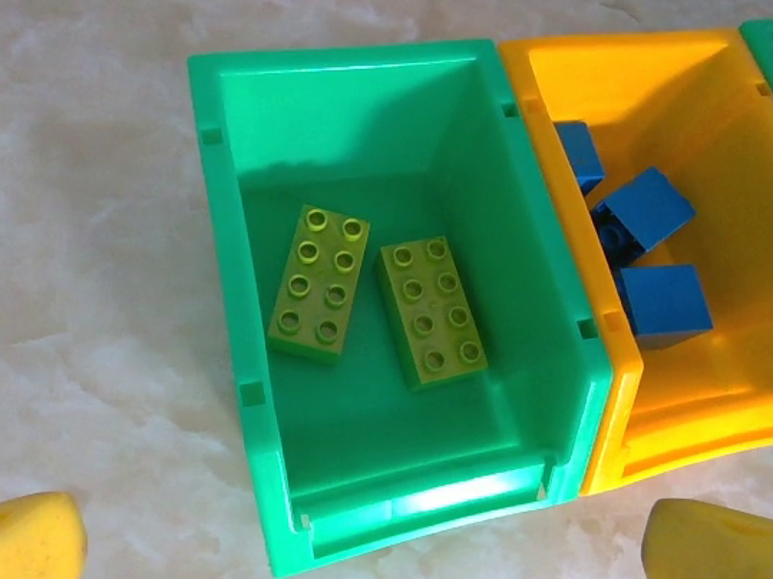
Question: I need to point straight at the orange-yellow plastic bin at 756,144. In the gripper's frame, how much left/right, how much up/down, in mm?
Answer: The gripper should go 169 mm to the right and 35 mm up.

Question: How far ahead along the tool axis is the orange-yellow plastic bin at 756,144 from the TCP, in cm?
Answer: It's 18.2 cm.

